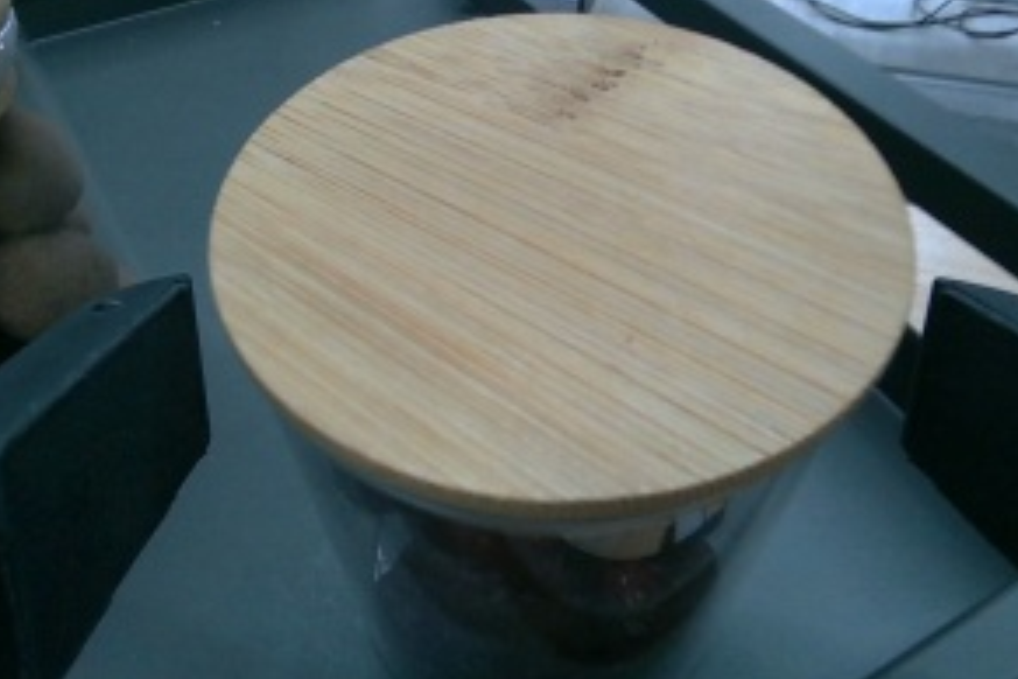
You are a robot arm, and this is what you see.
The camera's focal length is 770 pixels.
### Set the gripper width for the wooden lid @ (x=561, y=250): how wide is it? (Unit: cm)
5.9 cm.

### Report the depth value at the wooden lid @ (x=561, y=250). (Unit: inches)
2.6 in.

